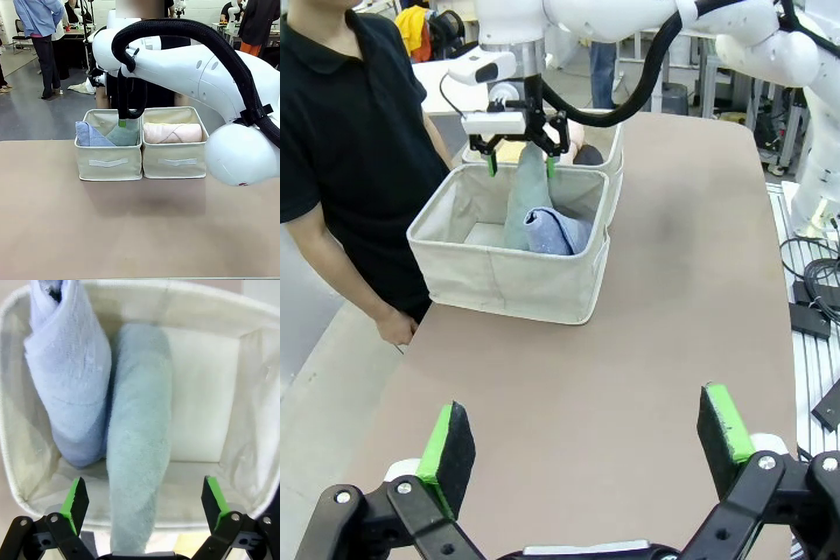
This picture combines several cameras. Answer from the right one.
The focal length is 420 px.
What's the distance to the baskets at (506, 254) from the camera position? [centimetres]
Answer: roughly 56.6 centimetres
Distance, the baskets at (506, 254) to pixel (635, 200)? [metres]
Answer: roughly 0.386 metres
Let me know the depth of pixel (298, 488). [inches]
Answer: roughly 49.4 inches
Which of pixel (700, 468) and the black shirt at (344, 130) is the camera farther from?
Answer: the black shirt at (344, 130)
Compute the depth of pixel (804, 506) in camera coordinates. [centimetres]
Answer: roughly 7.8 centimetres
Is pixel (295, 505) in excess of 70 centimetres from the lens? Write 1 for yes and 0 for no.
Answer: 1
